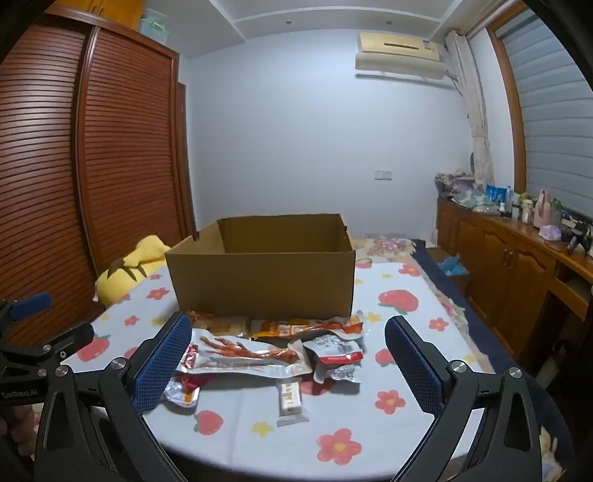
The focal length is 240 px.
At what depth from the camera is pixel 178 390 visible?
0.210m

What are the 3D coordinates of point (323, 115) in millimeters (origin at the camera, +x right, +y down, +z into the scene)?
(250, -1148, 1917)

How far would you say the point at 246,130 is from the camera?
204.2 cm

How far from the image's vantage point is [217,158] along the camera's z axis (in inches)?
85.18

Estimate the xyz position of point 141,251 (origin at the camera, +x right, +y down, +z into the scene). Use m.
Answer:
(-0.574, 0.035, 0.731)

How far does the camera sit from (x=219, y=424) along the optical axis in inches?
7.23

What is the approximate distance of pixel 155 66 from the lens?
0.884 meters

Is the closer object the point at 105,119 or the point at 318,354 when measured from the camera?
the point at 318,354

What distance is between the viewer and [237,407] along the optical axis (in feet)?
0.685

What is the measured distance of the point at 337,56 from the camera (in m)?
1.695

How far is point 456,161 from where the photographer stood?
1.840 meters

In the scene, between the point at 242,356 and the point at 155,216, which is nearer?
the point at 242,356

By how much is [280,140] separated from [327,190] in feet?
2.131

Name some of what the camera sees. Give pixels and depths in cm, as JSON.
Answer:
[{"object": "small white bar", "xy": [291, 400], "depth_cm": 20.6}]

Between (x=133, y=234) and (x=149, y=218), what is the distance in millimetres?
147

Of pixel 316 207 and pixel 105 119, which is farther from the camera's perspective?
pixel 316 207

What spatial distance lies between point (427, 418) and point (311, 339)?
7.55 inches
